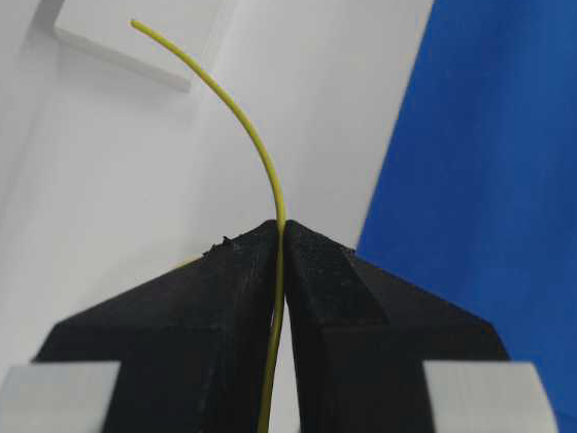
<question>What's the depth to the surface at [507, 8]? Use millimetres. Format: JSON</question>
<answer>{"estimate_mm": 316}</answer>
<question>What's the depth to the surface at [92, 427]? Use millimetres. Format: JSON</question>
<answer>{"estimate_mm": 62}</answer>
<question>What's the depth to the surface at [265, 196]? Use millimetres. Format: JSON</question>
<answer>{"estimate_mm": 268}</answer>
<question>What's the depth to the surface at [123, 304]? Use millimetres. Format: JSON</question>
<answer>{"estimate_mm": 85}</answer>
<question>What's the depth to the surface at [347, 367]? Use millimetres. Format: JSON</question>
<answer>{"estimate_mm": 70}</answer>
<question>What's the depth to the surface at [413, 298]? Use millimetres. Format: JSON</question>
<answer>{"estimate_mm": 92}</answer>
